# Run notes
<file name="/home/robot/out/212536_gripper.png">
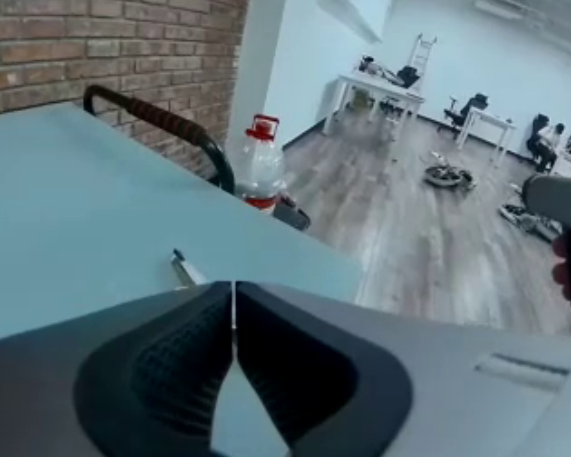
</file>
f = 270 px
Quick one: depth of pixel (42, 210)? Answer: around 0.28 m
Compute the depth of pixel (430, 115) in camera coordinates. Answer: around 5.12 m
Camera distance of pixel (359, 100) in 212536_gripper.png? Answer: around 4.82 m
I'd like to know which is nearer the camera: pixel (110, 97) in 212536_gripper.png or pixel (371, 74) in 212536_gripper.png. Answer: pixel (110, 97) in 212536_gripper.png
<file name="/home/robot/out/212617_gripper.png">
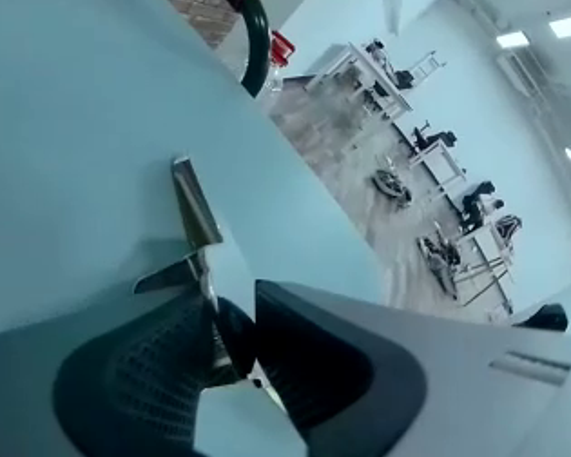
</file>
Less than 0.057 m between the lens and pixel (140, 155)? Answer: nope
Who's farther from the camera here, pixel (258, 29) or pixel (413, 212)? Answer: pixel (413, 212)
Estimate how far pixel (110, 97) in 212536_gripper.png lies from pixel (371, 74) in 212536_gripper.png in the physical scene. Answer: around 4.45 m
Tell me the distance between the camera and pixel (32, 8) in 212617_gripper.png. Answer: around 0.10 m
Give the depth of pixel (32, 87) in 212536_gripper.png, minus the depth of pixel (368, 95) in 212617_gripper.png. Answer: -4.15 m
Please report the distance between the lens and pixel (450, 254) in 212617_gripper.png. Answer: around 3.71 m
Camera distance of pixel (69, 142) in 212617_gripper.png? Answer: around 0.11 m
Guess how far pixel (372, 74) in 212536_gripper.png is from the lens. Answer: around 3.98 m
